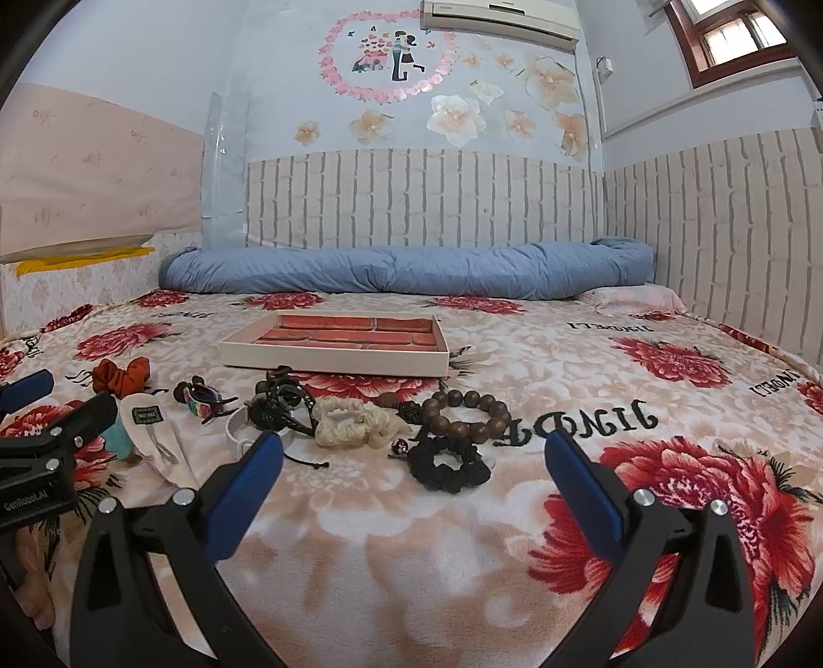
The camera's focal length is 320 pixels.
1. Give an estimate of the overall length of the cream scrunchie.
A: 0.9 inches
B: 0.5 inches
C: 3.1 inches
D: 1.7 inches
C
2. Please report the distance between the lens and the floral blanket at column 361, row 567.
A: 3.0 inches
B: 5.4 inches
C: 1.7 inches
B
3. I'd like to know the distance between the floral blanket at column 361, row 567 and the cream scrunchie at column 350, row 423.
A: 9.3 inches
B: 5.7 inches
B
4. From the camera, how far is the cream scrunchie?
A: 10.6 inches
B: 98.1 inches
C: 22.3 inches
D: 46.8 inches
A
